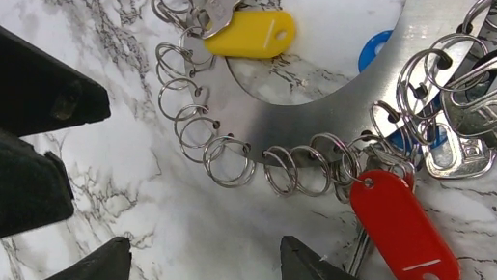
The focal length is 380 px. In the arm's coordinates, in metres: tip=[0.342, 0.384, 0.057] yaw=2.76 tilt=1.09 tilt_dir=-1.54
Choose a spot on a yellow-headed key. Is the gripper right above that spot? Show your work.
Yellow-headed key: pixel (258, 34)
Spot straight below the gripper: (257, 242)
Gap right in the picture ≈ 0.010 m
Gap up in the picture ≈ 0.095 m
Picture right, in the arm's axes = (cos(yaw), sin(yaw)) = (cos(2.76), sin(2.76)) = (-0.928, 0.372)
Picture up, in the arm's axes = (-sin(yaw), cos(yaw)) = (-0.372, -0.928)
Move = gap right × picture right + gap up × picture up = 0.010 × (-0.928, 0.372) + 0.095 × (-0.372, -0.928) = (-0.045, -0.084) m
Target = tip + move = (0.342, 0.384) + (-0.045, -0.084) = (0.297, 0.300) m
Distance to move = √((-0.045)² + (-0.084)²) = 0.095 m
Lined up (within 0.02 m)? 0.095 ≥ 0.02, so no
